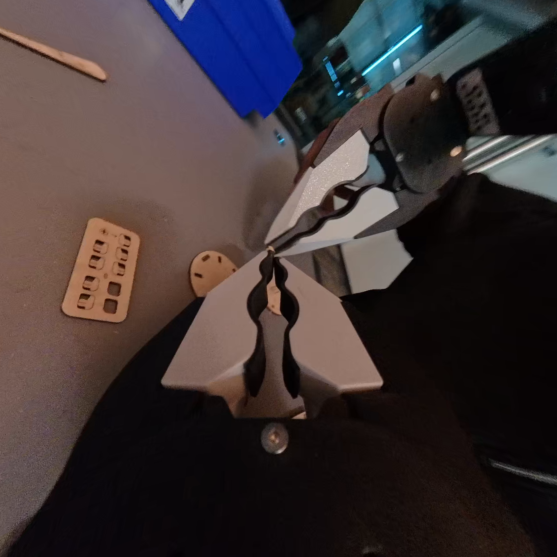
1. Distance of pixel column 343, row 292 from the lens in metres? Answer in a sentence.
From the lens, pixel column 343, row 292 is about 2.85 metres away.
2. distance camera pixel column 357, row 21
Answer in metres. Answer in a sentence.
Measured from the camera, pixel column 357, row 21 is 4.01 metres away.
3. I'd like the distance from the camera to pixel column 344, row 315. Answer in metres. Answer in a sentence.
From the look of it, pixel column 344, row 315 is 0.09 metres from the camera.
4. How far is pixel column 357, row 21 from pixel column 363, row 239 in metres? Answer in a sentence.
The distance of pixel column 357, row 21 from pixel column 363, row 239 is about 3.98 metres.
5. Range to pixel column 363, row 239 in metres? Answer in a sentence.
The camera's distance to pixel column 363, row 239 comes out to 3.14 metres.
6. How far into the scene is pixel column 34, row 338, counting from the camera in metres? Tell me briefly.
Pixel column 34, row 338 sits 0.09 metres from the camera.
7. Is the gap between the camera and pixel column 520, row 157 smaller than 1.4 metres?
nope
8. How far back from the lens is pixel column 39, row 424 in metres? Answer in a sentence.
The camera is separated from pixel column 39, row 424 by 0.08 metres.
